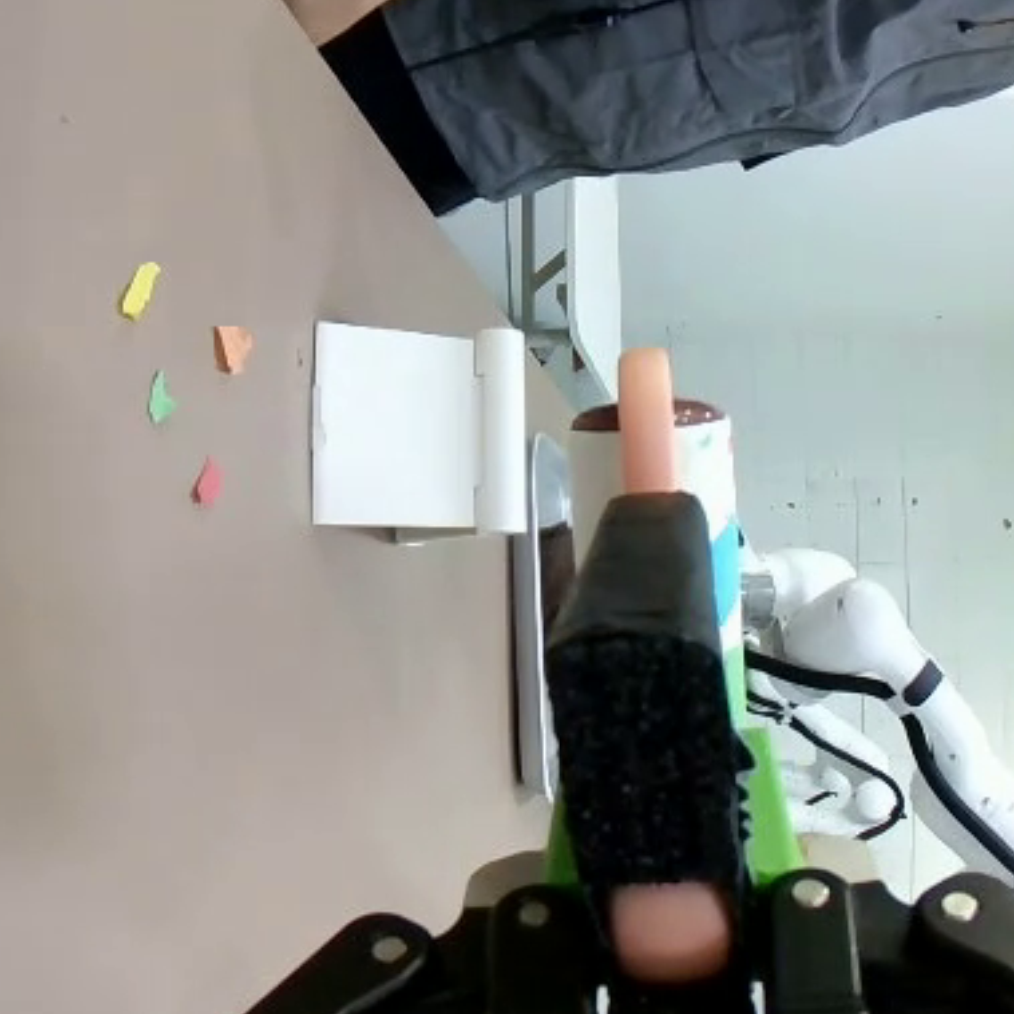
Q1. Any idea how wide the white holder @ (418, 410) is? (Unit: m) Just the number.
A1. 0.109

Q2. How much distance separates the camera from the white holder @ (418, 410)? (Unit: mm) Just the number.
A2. 488

